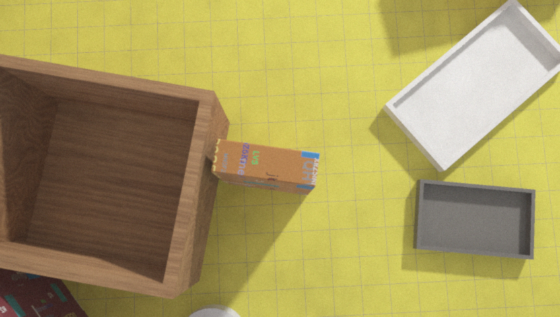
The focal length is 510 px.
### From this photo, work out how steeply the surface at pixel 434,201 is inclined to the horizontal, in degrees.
0

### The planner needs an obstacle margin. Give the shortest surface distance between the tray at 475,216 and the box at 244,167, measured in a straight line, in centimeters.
8

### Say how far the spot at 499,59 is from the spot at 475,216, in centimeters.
13

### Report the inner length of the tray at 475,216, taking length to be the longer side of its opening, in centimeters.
8

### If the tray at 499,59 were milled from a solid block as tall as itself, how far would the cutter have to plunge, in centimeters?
1

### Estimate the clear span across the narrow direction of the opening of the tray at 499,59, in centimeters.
6

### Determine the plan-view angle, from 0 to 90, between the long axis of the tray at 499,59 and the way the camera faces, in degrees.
50

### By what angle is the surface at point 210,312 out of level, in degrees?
0

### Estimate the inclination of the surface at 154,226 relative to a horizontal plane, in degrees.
0

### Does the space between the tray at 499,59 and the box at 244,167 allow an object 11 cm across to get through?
No

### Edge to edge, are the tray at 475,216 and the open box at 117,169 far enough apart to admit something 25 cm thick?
No

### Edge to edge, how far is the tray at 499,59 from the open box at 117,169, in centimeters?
12

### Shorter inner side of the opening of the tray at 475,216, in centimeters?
5

